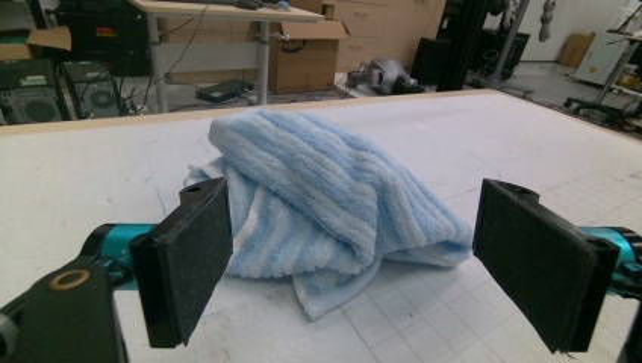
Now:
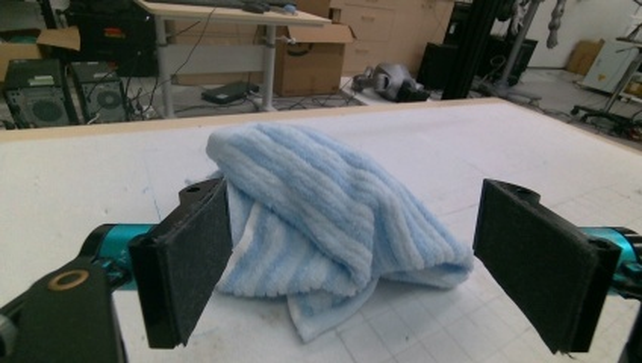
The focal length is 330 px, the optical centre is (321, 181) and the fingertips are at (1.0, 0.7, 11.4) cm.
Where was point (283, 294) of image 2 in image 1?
[289, 274]
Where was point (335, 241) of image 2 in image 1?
[339, 221]
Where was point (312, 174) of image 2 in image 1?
[315, 157]
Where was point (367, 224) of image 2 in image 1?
[370, 203]
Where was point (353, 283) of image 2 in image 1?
[358, 261]
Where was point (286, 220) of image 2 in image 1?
[290, 202]
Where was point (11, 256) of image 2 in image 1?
[17, 244]
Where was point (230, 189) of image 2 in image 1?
[233, 176]
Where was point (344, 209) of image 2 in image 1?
[347, 189]
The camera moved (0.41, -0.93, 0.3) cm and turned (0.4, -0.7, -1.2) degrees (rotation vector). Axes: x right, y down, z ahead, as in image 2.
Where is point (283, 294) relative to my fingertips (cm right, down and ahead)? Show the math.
Match in image 1: (289, 274)
Lens distortion: small
Without the rotation = (289, 274) rotated by (-0.4, 0.7, 1.2) degrees = (291, 276)
Shift in y = 276 - 294 = -18 px
Pixels from centre = 276 - 181 = 95 px
Depth = (focal length * move down - pixels from centre * move ahead) / shift = (330 * (-0.93) - 95 * 0.3) / (-18) = (-306.9 - 28.5) / (-18) = -335.4 / (-18) = 18.6 cm
Right of the camera = (x - centre x) * depth / focal length = (283 - 321) * 18.6 / 330 = -2.1 cm
Down from the camera = (y - centre y) * depth / focal length = (294 - 181) * 18.6 / 330 = 6.4 cm
Offset = (right, down, depth) - fingertips = (-2.1, 6.4, 18.6) - (1.0, 0.7, 11.4) = (-3.1, 5.7, 7.2) cm
Between the fingers? no
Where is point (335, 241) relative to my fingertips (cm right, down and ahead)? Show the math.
Match in image 1: (339, 221)
Lens distortion: small
Without the rotation = (339, 221) rotated by (-0.4, 0.7, 1.2) degrees = (342, 224)
Shift in y = 224 - 241 = -17 px
Pixels from centre = 224 - 181 = 43 px
Depth = (focal length * move down - pixels from centre * move ahead) / shift = (330 * (-0.93) - 43 * 0.3) / (-17) = (-306.9 - 12.9) / (-17) = -319.8 / (-17) = 18.8 cm
Right of the camera = (x - centre x) * depth / focal length = (335 - 321) * 18.8 / 330 = 0.8 cm
Down from the camera = (y - centre y) * depth / focal length = (241 - 181) * 18.8 / 330 = 3.4 cm
Offset = (right, down, depth) - fingertips = (0.8, 3.4, 18.8) - (1.0, 0.7, 11.4) = (-0.2, 2.7, 7.4) cm
Between the fingers? no
